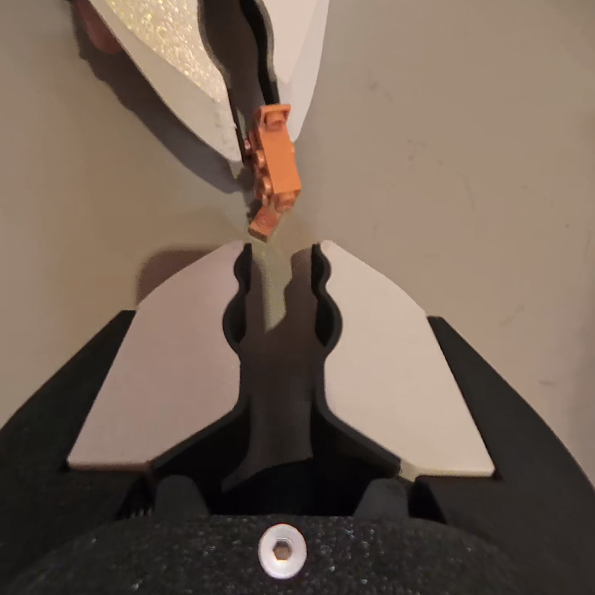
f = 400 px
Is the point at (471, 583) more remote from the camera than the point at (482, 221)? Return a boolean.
False

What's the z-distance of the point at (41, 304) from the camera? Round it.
15 cm

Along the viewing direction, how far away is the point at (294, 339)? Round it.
15 cm

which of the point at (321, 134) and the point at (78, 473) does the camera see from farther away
The point at (321, 134)

